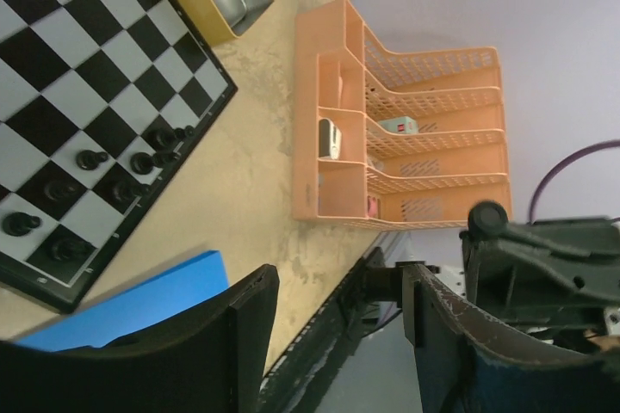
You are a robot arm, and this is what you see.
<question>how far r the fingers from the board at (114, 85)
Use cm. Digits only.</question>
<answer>27.5</answer>
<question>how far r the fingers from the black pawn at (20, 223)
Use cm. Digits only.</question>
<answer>22.8</answer>
